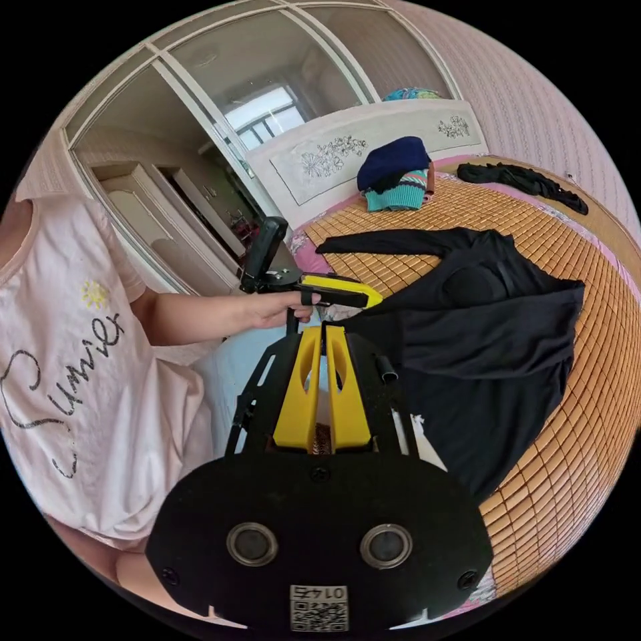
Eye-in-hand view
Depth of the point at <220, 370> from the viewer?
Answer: About 346mm from the camera.
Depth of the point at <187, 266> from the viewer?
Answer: About 1685mm from the camera.
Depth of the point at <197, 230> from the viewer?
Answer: About 1910mm from the camera.
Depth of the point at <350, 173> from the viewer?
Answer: About 850mm from the camera.
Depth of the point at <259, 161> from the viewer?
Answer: About 748mm from the camera.
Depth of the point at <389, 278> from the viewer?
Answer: About 414mm from the camera.
